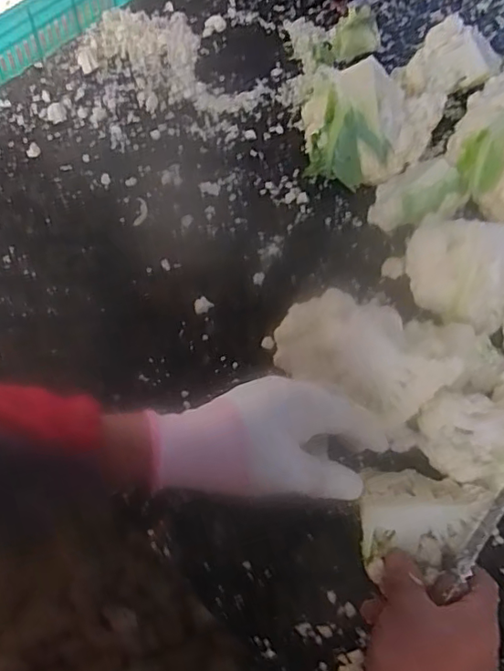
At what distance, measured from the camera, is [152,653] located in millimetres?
519

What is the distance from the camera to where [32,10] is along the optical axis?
3.035 feet

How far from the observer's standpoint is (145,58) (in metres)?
0.704

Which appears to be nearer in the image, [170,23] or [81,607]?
[81,607]

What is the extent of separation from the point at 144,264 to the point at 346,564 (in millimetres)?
332

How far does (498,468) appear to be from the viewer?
0.404 m

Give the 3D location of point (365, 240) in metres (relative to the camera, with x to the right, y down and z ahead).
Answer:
(0.103, -0.085, 0.570)

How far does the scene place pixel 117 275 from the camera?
0.536m

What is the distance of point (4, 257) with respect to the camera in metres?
0.543

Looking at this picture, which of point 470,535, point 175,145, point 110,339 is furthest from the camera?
point 175,145

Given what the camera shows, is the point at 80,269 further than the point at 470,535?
Yes

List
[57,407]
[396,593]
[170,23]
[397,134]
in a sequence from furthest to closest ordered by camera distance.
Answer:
[170,23]
[397,134]
[396,593]
[57,407]

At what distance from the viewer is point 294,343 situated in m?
0.448

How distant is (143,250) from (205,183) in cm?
10.1

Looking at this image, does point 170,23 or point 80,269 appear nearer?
point 80,269

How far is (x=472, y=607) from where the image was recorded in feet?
1.091

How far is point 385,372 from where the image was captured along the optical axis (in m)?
0.421

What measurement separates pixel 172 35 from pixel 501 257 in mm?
483

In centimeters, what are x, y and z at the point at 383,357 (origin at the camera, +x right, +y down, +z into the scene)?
(9.4, 2.1, 42.2)

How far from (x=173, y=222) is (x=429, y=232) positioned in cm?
23.8

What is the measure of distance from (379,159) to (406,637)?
414 mm

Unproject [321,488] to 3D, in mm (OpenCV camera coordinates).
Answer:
(41, 95, 329)

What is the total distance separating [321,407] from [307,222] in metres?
0.284
